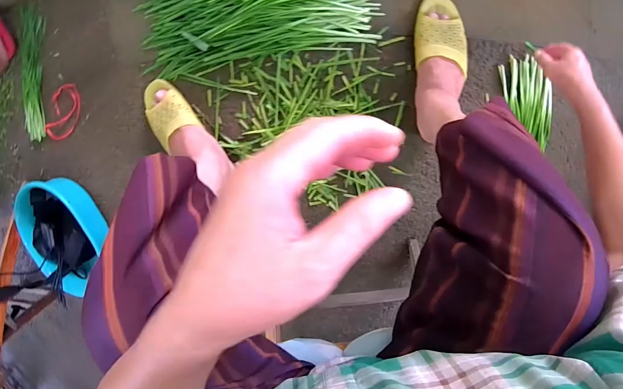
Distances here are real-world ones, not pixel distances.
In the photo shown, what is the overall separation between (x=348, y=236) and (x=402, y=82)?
19.96 inches

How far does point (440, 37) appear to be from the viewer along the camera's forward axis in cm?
52.1

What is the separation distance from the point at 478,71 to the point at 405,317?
0.473 metres

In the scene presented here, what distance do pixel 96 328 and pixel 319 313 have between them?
654 millimetres

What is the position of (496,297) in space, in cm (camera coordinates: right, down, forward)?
(14.0, 8.0, 23.3)

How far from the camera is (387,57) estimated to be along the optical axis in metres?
0.581

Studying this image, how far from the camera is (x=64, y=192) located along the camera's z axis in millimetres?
662

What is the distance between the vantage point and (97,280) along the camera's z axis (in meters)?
0.264

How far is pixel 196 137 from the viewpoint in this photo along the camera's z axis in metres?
0.609

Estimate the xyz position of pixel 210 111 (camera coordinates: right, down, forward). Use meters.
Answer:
(-0.195, -0.157, 0.642)

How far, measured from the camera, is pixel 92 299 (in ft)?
0.834

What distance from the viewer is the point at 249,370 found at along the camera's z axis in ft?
1.079

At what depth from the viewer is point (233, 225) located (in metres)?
0.153

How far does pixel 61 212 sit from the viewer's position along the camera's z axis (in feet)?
2.347

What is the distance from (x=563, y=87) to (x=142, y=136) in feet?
2.457

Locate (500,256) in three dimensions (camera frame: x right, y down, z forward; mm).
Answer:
(142, 48, 235)
